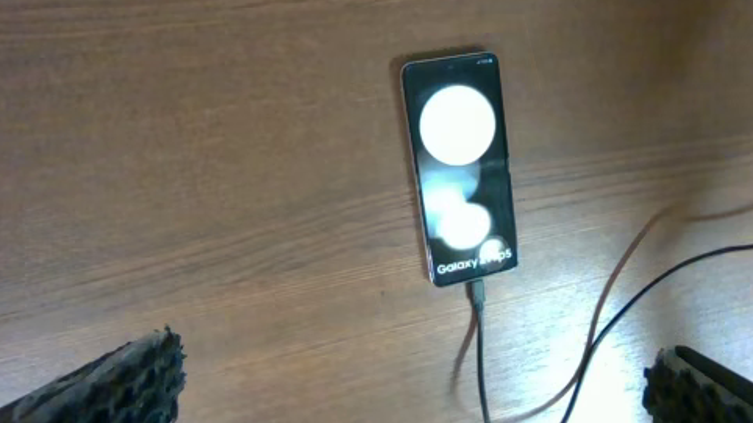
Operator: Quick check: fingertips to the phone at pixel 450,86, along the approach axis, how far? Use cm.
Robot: Around 27.8cm
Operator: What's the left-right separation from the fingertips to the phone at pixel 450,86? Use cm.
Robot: 1.7cm right
